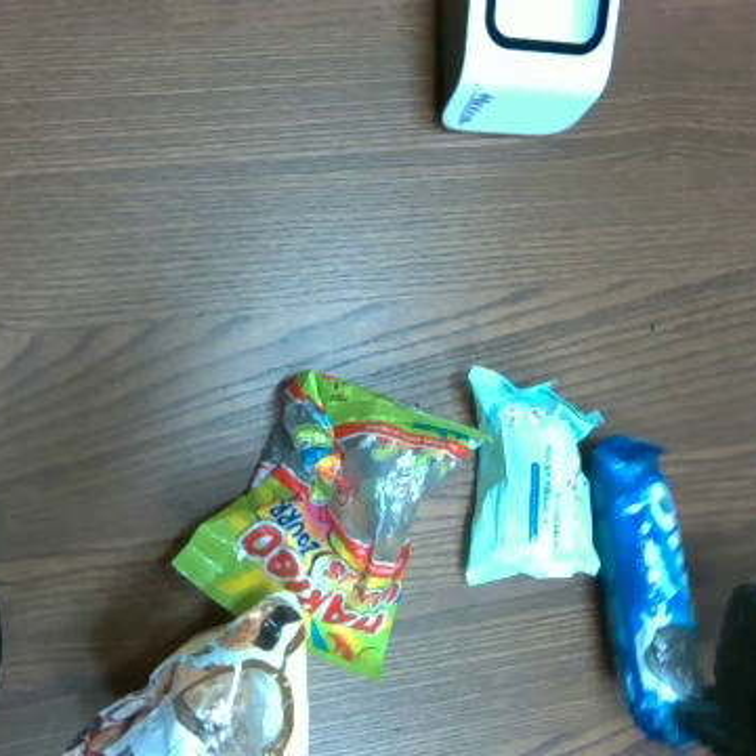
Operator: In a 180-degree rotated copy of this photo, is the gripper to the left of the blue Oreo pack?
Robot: No.
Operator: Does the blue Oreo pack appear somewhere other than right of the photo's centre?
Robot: No.
